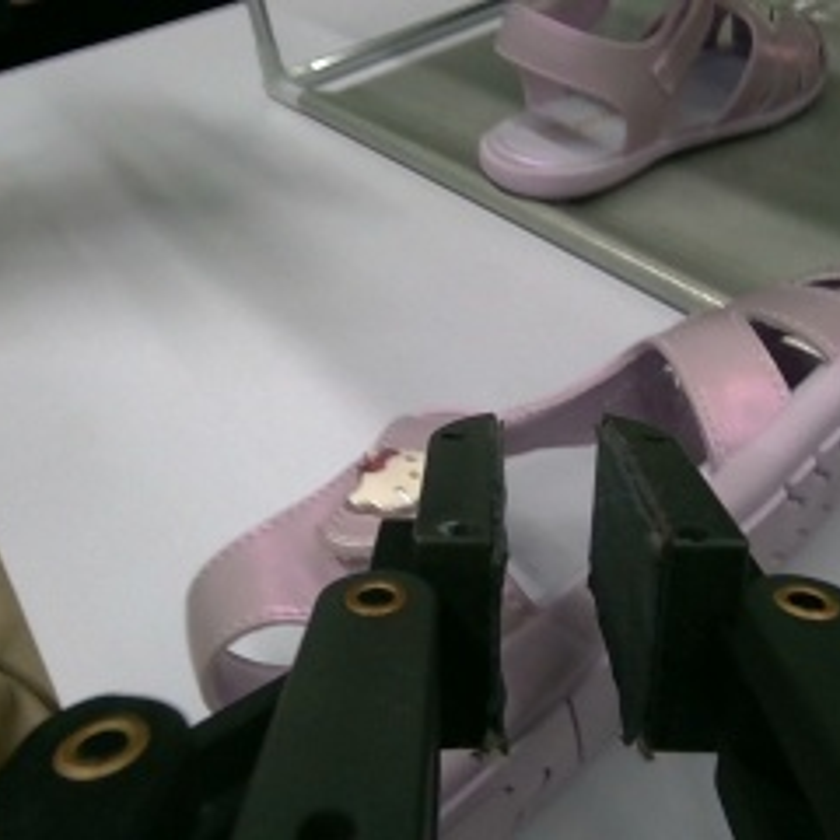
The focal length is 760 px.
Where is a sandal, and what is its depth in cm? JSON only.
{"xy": [628, 99], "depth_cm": 26.9}
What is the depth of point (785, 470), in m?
0.122
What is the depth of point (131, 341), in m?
0.271
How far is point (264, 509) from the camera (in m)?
0.210
